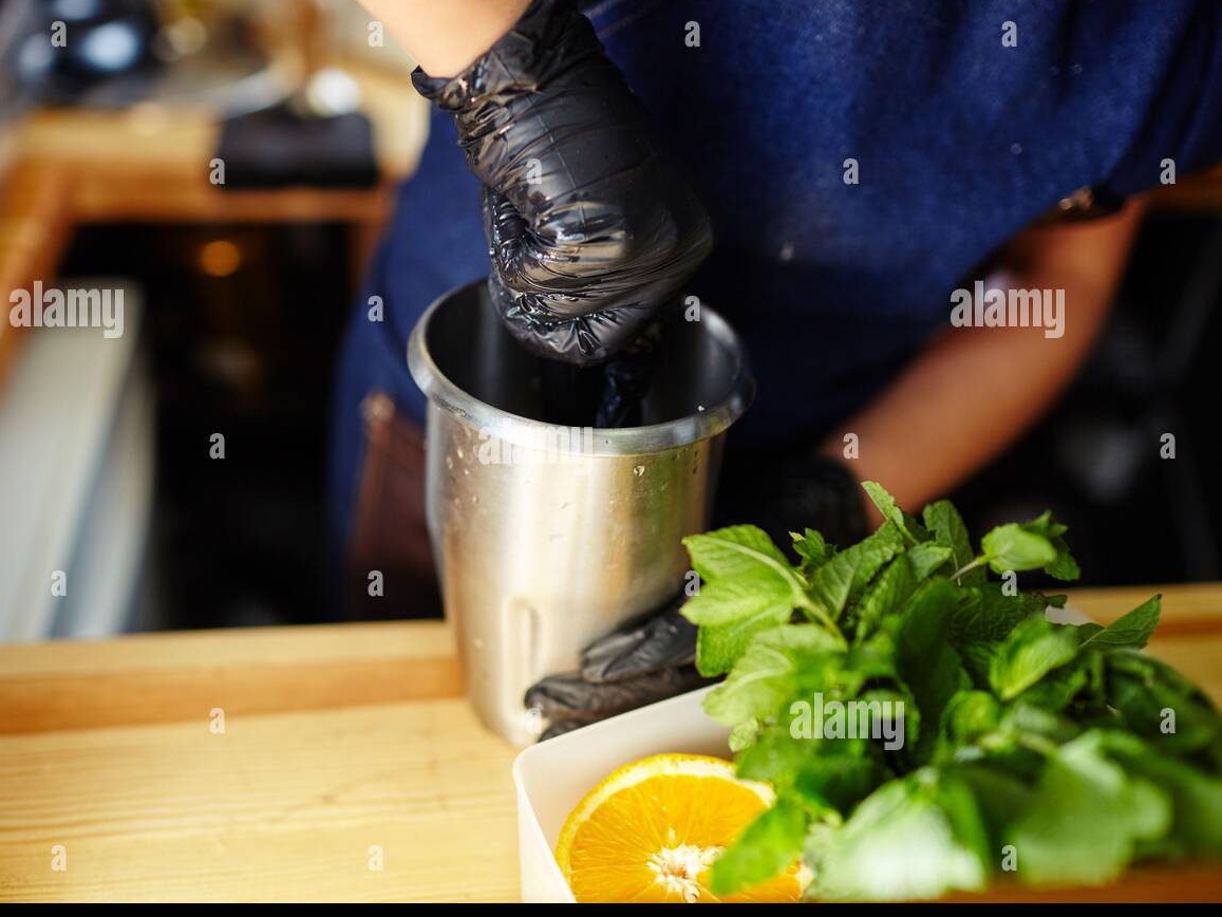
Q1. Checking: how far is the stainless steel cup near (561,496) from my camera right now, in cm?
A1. 44.8

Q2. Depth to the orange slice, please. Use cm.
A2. 42.0

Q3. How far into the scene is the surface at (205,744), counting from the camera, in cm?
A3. 50.2

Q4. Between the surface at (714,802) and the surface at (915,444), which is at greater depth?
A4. surface at (915,444)

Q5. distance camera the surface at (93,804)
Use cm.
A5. 47.7

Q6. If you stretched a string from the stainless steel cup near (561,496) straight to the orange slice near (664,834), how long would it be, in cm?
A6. 10.9

